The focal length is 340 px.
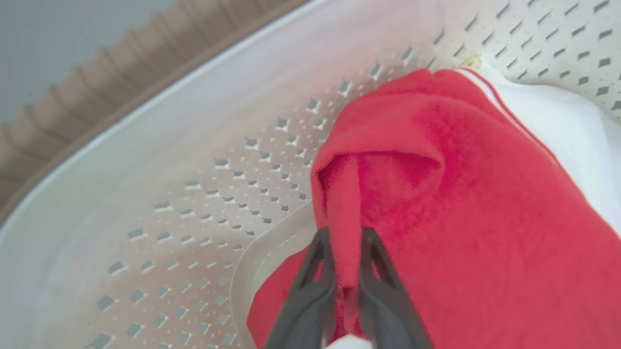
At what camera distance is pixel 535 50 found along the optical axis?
16.3 cm

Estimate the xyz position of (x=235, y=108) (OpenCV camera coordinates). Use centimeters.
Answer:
(-2.5, -2.2, 12.5)

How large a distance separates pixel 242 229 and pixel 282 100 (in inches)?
3.98

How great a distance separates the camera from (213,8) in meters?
0.092

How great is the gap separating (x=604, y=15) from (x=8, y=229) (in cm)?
23.0

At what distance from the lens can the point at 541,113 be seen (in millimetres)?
144

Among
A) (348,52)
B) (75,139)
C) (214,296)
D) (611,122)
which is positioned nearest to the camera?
(75,139)

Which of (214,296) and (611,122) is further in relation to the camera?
(214,296)

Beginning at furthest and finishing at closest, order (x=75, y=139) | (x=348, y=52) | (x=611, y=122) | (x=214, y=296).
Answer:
(x=214, y=296) > (x=611, y=122) > (x=348, y=52) > (x=75, y=139)

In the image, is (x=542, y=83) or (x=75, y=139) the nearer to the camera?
(x=75, y=139)

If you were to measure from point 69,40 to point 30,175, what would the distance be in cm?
23.6

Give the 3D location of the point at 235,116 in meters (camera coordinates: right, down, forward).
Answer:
(-0.026, -0.020, 0.129)

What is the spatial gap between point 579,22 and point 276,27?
5.39 inches

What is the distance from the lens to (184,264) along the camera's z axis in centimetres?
18.0

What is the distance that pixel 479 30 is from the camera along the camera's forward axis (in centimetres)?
14.3

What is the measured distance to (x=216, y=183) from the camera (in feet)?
0.522

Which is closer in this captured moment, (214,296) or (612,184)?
(612,184)

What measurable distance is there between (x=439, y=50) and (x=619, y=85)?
10.0 centimetres

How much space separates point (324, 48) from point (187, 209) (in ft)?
0.306

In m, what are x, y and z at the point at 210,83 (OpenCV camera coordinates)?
(-0.029, -0.027, 0.109)

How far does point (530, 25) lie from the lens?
0.147 meters

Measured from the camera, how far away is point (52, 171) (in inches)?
4.08

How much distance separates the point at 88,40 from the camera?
0.938 ft
